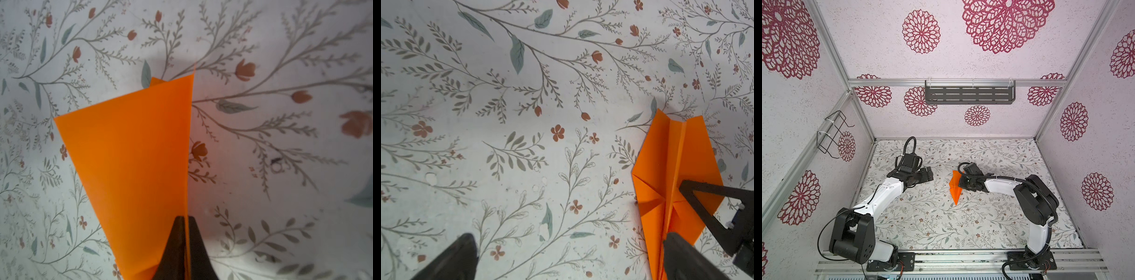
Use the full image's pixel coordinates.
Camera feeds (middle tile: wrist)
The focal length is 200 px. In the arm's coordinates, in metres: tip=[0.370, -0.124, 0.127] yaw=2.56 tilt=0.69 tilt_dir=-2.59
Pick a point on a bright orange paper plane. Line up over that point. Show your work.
Bright orange paper plane: pixel (670, 175)
Spot straight below the gripper: (530, 198)
Error right in the image ≈ 0.171 m
Error up in the image ≈ 0.019 m
Image right, in the arm's axes = (cos(yaw), sin(yaw)) = (cos(2.56), sin(2.56)) = (-0.836, 0.549)
Image up, in the arm's axes = (-sin(yaw), cos(yaw)) = (-0.549, -0.836)
Move = error right · image right + error up · image up = 0.171 · (-0.836, 0.549) + 0.019 · (-0.549, -0.836) = (-0.153, 0.078) m
New position = tip + move = (0.370, -0.124) + (-0.153, 0.078) = (0.217, -0.046) m
Distance to move = √((-0.153)² + 0.078²) = 0.172 m
Lined up to begin with (within 0.02 m)? 0.172 ≥ 0.02, so no
